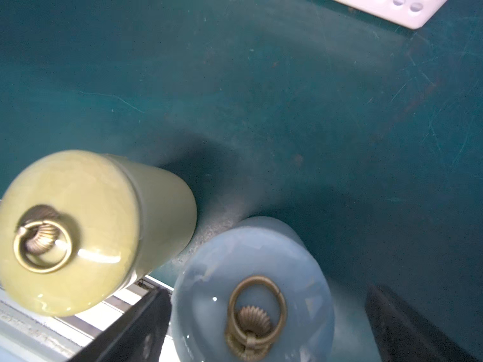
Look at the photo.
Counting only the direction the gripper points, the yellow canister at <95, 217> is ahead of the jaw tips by 2.8 cm.
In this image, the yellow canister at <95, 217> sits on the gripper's left.
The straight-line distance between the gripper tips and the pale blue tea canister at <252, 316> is 0.7 cm.
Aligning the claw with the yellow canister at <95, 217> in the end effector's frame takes 8.7 cm to the left and 2.4 cm up.
